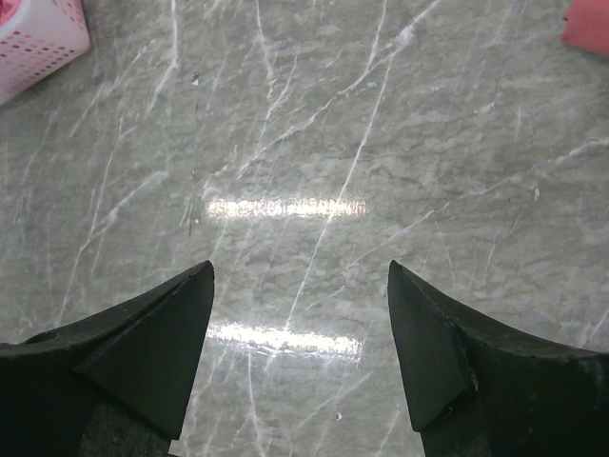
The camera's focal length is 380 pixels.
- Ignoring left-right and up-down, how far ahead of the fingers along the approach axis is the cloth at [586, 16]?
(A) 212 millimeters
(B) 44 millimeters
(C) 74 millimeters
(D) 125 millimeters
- A
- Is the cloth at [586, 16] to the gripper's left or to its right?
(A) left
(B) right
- B
